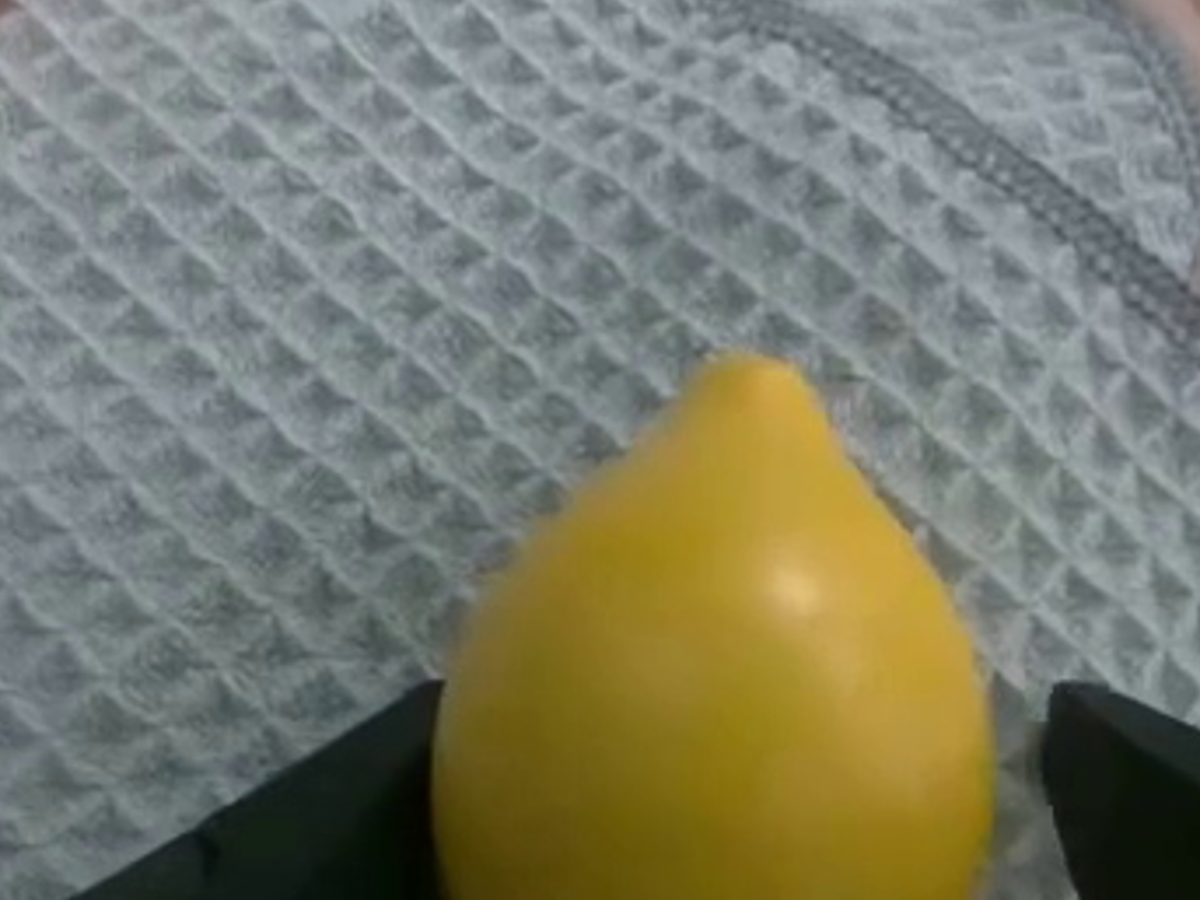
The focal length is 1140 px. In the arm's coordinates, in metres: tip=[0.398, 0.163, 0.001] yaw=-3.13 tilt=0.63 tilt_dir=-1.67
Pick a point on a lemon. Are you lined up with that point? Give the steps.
Lemon: at (715, 751)
Where the gripper would land if lowered straight down: (794, 730)
Gap right in the picture ≈ -0.012 m
Gap up in the picture ≈ -0.005 m
Picture right, in the arm's axes = (cos(yaw), sin(yaw)) = (cos(-3.13), sin(-3.13)) = (-1.000, -0.012)
Picture up, in the arm's axes = (-sin(yaw), cos(yaw)) = (0.012, -1.000)
Move = gap right * picture right + gap up * picture up = -0.012 * (-1.000, -0.012) + (-0.005) * (0.012, -1.000) = (0.012, 0.005) m
New position = tip + move = (0.398, 0.163) + (0.012, 0.005) = (0.410, 0.168) m
Distance to move = sqrt(0.012^2 + 0.005^2) = 0.013 m
Lined up (within 0.02 m)? 0.013 < 0.02, so yes
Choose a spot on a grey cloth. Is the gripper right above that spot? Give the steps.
Grey cloth: at (99, 541)
Where the gripper would land if lowered straight down: (794, 730)
Gap right in the picture ≈ -0.067 m
Gap up in the picture ≈ 0.017 m
Picture right, in the arm's axes = (cos(yaw), sin(yaw)) = (cos(-3.13), sin(-3.13)) = (-1.000, -0.012)
Picture up, in the arm's axes = (-sin(yaw), cos(yaw)) = (0.012, -1.000)
Move = gap right * picture right + gap up * picture up = -0.067 * (-1.000, -0.012) + 0.017 * (0.012, -1.000) = (0.067, -0.016) m
New position = tip + move = (0.398, 0.163) + (0.067, -0.016) = (0.465, 0.147) m
Distance to move = sqrt(0.067^2 + (-0.016)^2) = 0.069 m
Lined up (within 0.02 m)? 0.069 >= 0.02, so no
